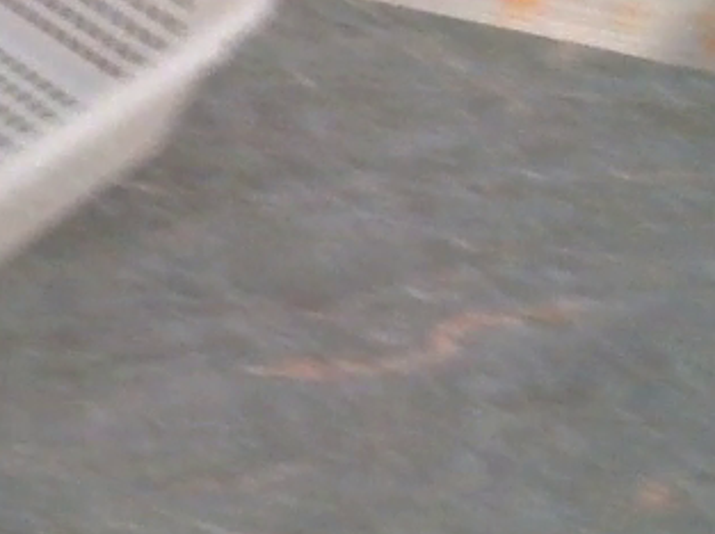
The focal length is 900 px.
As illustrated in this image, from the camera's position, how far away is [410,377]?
421 millimetres

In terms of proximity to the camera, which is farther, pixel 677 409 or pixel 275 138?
pixel 275 138

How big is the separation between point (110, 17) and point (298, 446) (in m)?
0.24

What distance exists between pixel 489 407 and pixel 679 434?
9.3 centimetres

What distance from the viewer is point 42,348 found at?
373 mm

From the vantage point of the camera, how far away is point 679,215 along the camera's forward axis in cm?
55.2

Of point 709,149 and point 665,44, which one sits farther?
point 665,44

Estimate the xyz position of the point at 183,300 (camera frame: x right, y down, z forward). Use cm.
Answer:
(-8.1, 1.5, 41.2)

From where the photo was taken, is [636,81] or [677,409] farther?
[636,81]

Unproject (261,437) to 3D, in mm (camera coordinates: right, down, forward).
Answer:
(-41, 72, 378)

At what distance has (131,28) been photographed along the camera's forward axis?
451 mm

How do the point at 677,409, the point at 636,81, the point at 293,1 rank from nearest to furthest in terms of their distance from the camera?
the point at 677,409, the point at 293,1, the point at 636,81

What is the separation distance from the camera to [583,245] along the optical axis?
0.51 m

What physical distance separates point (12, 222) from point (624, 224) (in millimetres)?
337

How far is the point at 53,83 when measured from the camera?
470mm

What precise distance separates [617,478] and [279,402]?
15.4 cm

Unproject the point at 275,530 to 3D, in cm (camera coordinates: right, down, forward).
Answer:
(-3.3, 10.4, 35.3)

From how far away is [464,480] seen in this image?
39.4 cm

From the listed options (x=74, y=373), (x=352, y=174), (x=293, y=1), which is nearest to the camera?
(x=74, y=373)

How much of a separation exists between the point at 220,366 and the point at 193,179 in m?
0.12

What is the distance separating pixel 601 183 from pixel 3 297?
348mm

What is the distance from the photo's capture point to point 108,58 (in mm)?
466

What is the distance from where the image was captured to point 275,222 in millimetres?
459
